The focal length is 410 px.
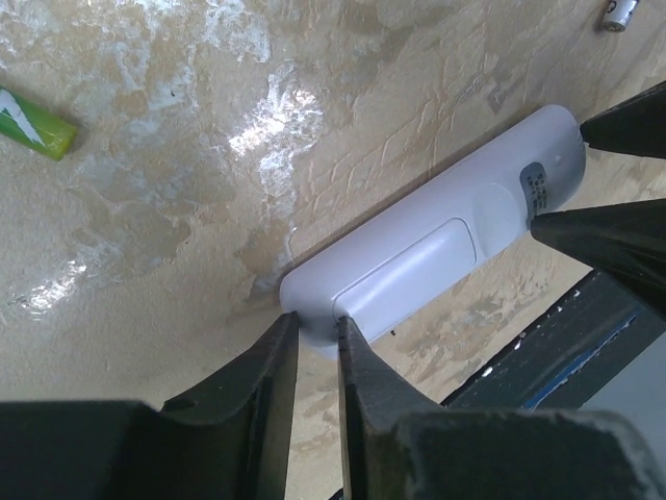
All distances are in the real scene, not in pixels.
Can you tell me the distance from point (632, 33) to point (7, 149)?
236 mm

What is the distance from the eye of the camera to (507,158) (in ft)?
0.508

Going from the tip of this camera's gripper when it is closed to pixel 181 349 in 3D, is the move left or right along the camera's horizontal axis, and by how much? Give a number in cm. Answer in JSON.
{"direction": "left", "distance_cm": 5.1}

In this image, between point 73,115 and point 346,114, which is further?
point 346,114

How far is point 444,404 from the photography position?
235 mm

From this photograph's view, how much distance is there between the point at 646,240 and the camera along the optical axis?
0.373ft

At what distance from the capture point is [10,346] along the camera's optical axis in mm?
125

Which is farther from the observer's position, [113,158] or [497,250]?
[497,250]

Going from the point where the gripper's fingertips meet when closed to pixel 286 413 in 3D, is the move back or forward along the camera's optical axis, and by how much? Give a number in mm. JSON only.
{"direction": "back", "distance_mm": 40}

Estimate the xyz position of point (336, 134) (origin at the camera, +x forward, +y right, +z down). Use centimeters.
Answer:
(14.0, -0.1, -4.1)

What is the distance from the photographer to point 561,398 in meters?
0.280

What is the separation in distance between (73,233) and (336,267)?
0.273 feet

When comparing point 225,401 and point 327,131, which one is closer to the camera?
point 225,401

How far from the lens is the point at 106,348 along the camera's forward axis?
139 millimetres

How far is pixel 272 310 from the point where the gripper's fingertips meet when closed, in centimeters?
2.2

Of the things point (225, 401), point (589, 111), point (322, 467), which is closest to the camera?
point (225, 401)

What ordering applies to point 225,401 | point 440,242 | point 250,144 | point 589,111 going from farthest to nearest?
point 589,111, point 440,242, point 250,144, point 225,401

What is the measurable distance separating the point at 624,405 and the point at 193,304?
34.9 centimetres

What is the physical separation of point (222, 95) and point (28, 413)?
0.106 m

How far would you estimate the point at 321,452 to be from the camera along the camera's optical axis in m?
0.210

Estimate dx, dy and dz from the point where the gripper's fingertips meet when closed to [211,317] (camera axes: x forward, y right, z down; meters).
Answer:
(0.002, -0.039, -0.001)

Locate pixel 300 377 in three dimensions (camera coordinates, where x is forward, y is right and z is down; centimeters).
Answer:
(18.1, -1.8, 5.6)

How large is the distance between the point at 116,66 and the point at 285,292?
86 millimetres

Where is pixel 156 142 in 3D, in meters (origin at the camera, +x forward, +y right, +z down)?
(0.118, -0.054, -0.032)

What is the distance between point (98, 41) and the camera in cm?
10.3

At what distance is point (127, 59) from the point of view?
107 millimetres
